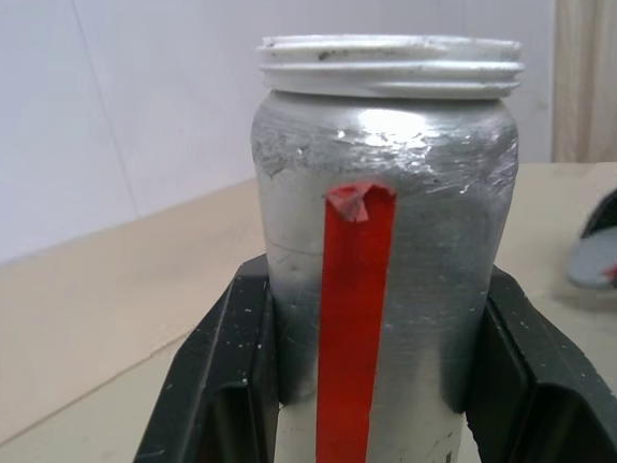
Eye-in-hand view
What is the distance between the camera and the point at <336, 287> (mm)? Number only.
61

What is the distance between the camera and the point at <343, 362> (mm)? Number only.
65

What is the distance between the camera and the point at <113, 184> (mm)? Number only.
655

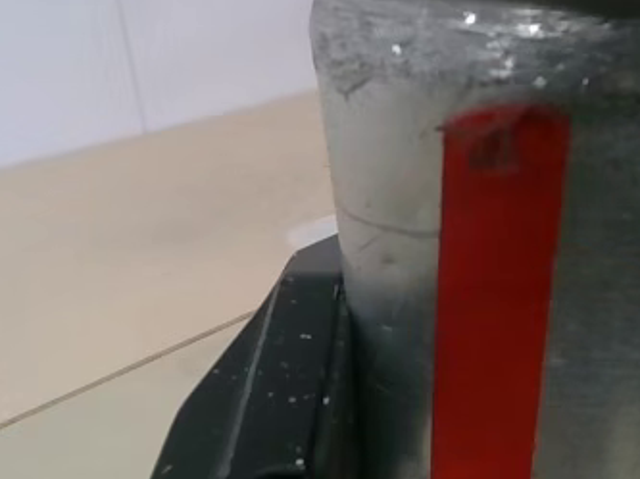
What is the distance between the camera and the point at <216, 385> (mm)? Number only.
70

What is the distance between the camera and the point at <554, 287> (mm)? Number only.
58

What is the distance between the camera and the point at <485, 356> (mm)? Number only.
62

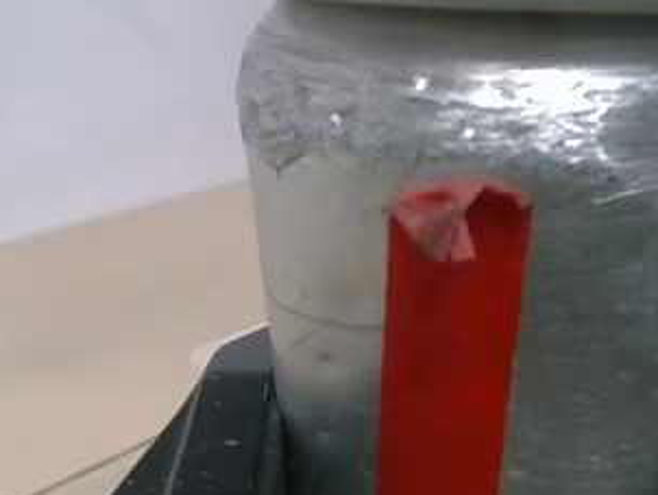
What is the distance between the camera and the point at <351, 267> (mm)? Number only.
64

What is the distance between the camera and the point at <419, 319> (mm)? Number only.
59

What is the distance between the camera and the point at <436, 147> (mm)? Number only.
59

